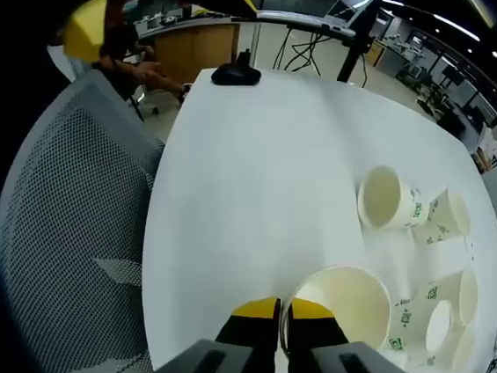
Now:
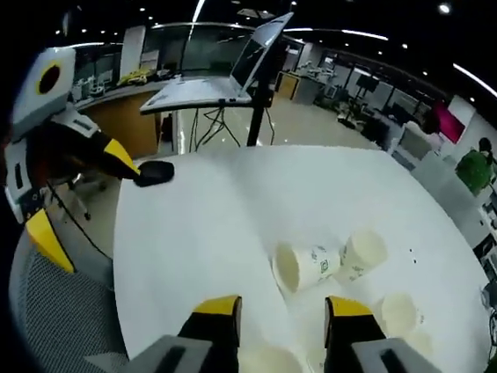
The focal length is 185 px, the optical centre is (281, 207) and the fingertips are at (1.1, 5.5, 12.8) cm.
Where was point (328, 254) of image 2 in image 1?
[423, 199]
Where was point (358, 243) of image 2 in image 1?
[451, 200]
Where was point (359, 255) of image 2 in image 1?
[452, 213]
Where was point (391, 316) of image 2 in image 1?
[464, 294]
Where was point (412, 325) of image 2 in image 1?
[472, 315]
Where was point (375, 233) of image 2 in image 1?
[463, 202]
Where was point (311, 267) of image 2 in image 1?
[409, 204]
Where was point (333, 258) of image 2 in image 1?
[425, 206]
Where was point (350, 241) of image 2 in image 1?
[445, 195]
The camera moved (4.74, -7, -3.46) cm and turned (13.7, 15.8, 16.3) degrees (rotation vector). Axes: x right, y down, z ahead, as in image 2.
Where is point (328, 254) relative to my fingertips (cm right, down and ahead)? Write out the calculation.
In image 1: (423, 199)
Lens distortion: too large to triangulate
Depth by eye ≈ 25.4 cm
Right of the camera ≈ 6.8 cm
Down from the camera ≈ 6.7 cm
From the fingertips = (right, down, depth) - fingertips = (6.8, 6.7, 25.4) - (1.1, 5.5, 12.8) = (5.7, 1.2, 12.6) cm
Would closing now pinch that exact spot? no
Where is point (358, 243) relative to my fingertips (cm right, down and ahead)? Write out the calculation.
In image 1: (451, 200)
Lens distortion: too large to triangulate
Depth by eye ≈ 25.2 cm
Right of the camera ≈ 11.3 cm
Down from the camera ≈ 5.2 cm
From the fingertips = (right, down, depth) - fingertips = (11.3, 5.2, 25.2) - (1.1, 5.5, 12.8) = (10.2, -0.3, 12.4) cm
Would closing now pinch that exact spot? no
